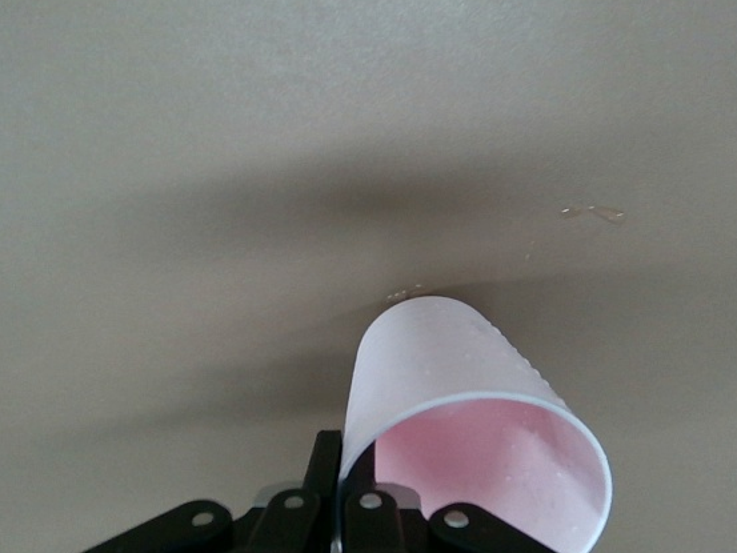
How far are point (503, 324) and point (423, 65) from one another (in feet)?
0.348

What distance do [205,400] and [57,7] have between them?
0.515 feet

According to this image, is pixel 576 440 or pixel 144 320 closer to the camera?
pixel 576 440

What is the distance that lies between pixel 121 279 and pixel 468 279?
0.138 metres

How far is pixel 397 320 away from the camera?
19.3 centimetres

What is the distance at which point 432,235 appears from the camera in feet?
0.657

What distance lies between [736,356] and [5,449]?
32.2 centimetres

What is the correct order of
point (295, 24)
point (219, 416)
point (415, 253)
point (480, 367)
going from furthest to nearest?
point (219, 416) > point (415, 253) > point (295, 24) > point (480, 367)

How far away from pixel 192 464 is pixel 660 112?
0.791ft

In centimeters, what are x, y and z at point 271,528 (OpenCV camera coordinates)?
(-2.0, 5.3, 10.8)

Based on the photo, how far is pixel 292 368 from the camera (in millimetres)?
219

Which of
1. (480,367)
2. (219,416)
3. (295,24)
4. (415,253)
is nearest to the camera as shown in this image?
(480,367)

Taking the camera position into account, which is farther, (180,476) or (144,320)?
(180,476)

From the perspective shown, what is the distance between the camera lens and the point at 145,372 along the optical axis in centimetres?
21.9

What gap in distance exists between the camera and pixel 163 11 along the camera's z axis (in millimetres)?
174

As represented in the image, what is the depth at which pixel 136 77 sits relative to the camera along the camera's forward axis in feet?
0.596

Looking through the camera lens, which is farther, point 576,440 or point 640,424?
point 640,424

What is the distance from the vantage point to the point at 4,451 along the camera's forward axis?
9.15 inches

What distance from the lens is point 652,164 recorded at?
0.191m

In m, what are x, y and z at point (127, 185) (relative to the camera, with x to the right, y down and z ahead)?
(-0.090, -0.034, 0.194)

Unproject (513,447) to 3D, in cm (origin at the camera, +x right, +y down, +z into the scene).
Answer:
(5.1, 6.0, 18.0)

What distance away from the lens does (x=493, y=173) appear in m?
0.192

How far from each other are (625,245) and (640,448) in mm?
98
